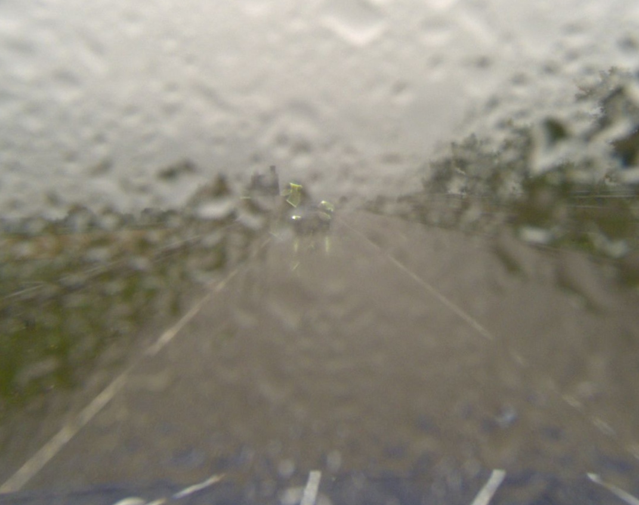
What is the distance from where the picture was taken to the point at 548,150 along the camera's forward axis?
32421 millimetres

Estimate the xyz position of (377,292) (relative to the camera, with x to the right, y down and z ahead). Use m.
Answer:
(0.97, 0.65, 9.23)

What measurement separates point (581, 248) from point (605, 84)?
11792 millimetres

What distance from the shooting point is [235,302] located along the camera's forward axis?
8856 millimetres

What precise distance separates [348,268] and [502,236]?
731cm

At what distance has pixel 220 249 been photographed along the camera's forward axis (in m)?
15.2

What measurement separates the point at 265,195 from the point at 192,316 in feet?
171

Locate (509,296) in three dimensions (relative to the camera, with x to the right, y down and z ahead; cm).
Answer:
(294, 67, 851)

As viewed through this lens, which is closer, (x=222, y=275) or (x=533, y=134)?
(x=222, y=275)

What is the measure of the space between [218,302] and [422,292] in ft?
11.0

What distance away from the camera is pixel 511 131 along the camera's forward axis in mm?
33551

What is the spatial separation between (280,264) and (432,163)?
54.3m

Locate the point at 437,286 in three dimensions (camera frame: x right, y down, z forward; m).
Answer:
(2.06, 0.58, 9.63)

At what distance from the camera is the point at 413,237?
65.6 ft

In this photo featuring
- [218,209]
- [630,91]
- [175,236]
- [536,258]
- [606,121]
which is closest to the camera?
[536,258]

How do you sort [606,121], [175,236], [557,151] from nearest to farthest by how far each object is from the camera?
[606,121] → [557,151] → [175,236]

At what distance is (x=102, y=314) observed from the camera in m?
7.51

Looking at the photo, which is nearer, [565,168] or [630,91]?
[630,91]

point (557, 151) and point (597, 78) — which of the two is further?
point (557, 151)

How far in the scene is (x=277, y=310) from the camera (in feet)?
26.5

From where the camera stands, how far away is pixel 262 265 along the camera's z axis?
13.6m

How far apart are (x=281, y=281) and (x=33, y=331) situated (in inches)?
230

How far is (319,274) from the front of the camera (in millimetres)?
11557
